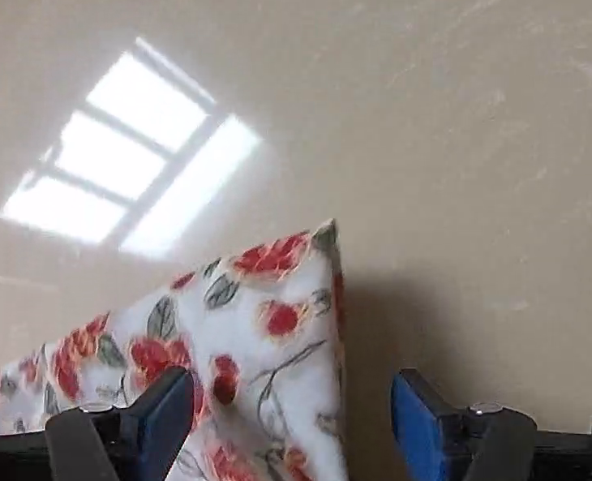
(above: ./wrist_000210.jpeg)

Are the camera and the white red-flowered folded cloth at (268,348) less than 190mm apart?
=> yes
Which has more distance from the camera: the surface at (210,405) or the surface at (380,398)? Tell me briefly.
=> The surface at (380,398).
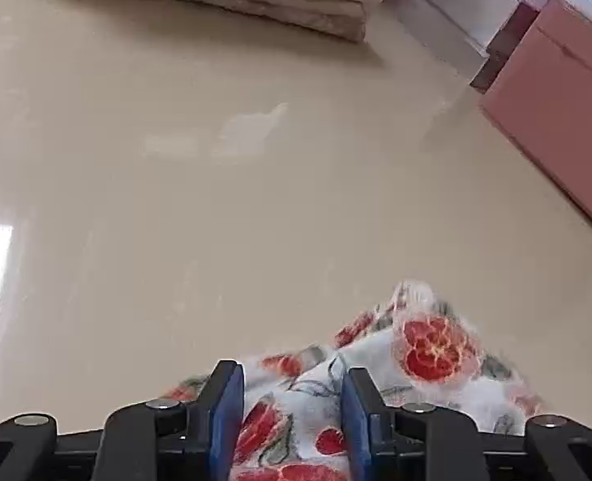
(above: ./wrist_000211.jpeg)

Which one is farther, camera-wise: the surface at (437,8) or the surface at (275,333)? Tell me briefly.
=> Farther: the surface at (437,8)
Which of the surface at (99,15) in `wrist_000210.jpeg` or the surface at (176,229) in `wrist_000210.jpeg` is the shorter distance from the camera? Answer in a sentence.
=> The surface at (176,229) in `wrist_000210.jpeg` is in front.
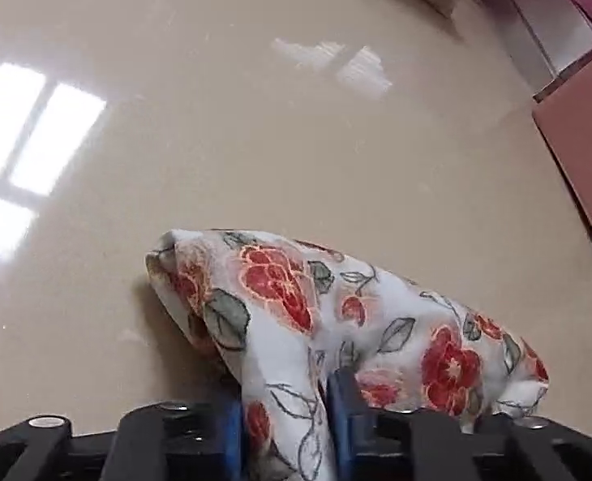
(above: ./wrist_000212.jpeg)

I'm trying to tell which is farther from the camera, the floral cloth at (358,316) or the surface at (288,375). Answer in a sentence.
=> The floral cloth at (358,316) is more distant.
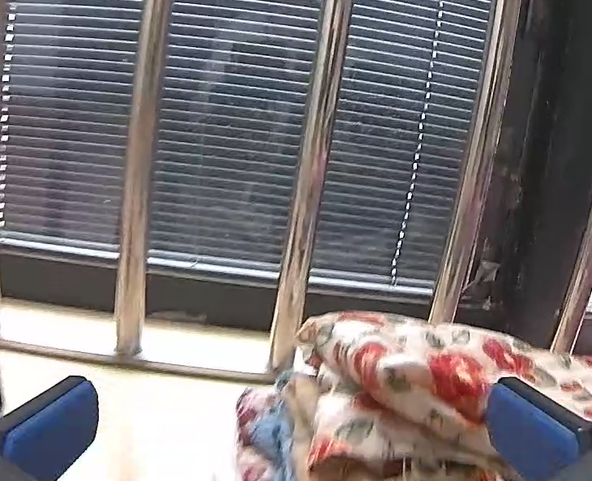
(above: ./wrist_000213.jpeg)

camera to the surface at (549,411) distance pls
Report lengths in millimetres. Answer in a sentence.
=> The depth is 111mm.
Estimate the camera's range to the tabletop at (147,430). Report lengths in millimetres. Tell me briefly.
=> Around 405mm.
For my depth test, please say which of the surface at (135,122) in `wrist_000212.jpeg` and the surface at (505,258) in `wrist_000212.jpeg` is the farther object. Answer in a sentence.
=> It would be the surface at (505,258) in `wrist_000212.jpeg`.
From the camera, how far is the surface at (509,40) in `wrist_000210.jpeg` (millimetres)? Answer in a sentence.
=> The camera is 192mm from the surface at (509,40) in `wrist_000210.jpeg`.
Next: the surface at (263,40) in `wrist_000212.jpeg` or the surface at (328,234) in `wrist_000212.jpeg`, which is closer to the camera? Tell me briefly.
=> The surface at (328,234) in `wrist_000212.jpeg`, by the look of it.
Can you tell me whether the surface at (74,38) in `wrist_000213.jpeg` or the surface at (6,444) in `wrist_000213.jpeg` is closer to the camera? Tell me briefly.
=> The surface at (6,444) in `wrist_000213.jpeg`.
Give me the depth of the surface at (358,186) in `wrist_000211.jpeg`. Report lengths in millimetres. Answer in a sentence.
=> The depth is 296mm.
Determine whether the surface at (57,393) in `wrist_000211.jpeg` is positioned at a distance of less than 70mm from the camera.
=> no
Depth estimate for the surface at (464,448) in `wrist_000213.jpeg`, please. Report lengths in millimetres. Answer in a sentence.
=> I'd say 193mm.
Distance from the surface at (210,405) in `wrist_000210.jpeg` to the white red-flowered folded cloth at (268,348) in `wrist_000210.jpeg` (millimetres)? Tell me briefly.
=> About 26mm apart.
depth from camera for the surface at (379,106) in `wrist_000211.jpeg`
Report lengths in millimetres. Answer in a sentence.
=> Its depth is about 393mm.
